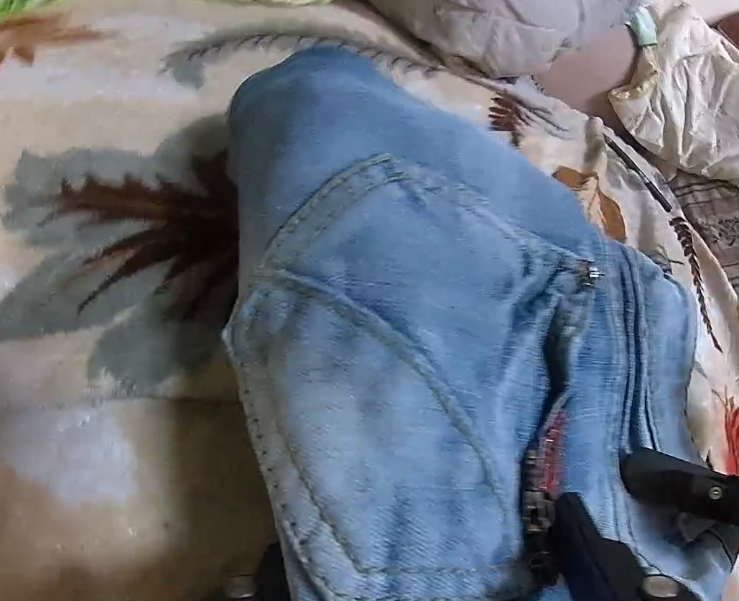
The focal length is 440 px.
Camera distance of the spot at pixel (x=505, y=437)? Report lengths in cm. Approximately 10.3 centimeters.
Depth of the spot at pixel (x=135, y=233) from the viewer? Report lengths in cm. Approximately 14.2 centimeters.
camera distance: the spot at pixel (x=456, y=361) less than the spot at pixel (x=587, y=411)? Yes.
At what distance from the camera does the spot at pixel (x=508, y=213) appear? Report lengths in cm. Approximately 12.1 centimeters.
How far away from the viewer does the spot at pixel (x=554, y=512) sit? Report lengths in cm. Approximately 9.5 centimeters.
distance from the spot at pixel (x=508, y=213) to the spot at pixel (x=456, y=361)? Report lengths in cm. Approximately 4.8 centimeters.
